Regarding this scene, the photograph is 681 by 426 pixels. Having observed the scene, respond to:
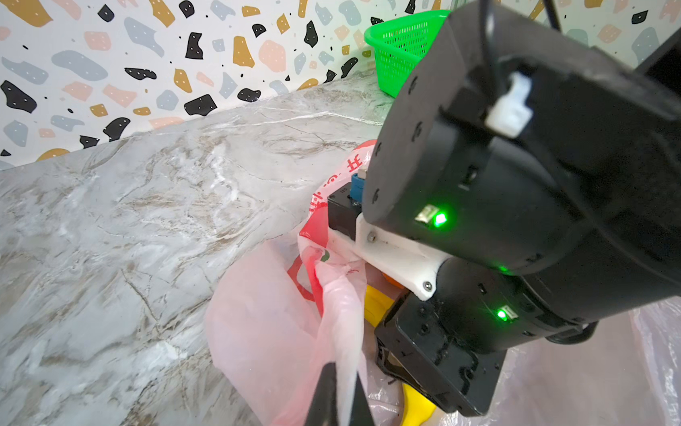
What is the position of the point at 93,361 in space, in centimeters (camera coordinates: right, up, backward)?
(-23.4, -13.1, -25.1)

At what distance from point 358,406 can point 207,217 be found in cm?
35.1

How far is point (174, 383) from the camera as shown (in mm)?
237

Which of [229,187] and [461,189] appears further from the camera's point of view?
[229,187]

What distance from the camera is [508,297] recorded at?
120 mm

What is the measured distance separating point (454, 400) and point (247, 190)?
1.143 ft

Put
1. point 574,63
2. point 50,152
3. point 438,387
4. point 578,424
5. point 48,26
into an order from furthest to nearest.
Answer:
point 50,152 → point 48,26 → point 578,424 → point 438,387 → point 574,63

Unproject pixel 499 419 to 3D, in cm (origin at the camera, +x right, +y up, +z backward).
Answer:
(13.2, -16.0, -21.5)

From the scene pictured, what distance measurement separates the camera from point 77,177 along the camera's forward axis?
1.394 ft

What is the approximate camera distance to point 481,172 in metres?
0.074

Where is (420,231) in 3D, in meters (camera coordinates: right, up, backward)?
(0.025, -0.006, -0.085)

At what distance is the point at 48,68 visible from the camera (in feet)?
1.397

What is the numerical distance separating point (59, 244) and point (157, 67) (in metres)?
0.316

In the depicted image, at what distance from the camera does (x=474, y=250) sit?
0.285ft

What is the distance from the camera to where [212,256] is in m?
0.325

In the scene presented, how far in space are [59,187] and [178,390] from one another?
376 mm

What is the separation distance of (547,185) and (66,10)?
0.613m

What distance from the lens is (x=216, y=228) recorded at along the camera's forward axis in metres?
0.354

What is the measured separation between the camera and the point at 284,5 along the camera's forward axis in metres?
0.540

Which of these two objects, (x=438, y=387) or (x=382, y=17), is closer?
(x=438, y=387)

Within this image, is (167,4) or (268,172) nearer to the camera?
(268,172)

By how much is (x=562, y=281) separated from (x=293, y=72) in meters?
0.636

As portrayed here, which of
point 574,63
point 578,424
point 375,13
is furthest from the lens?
point 375,13
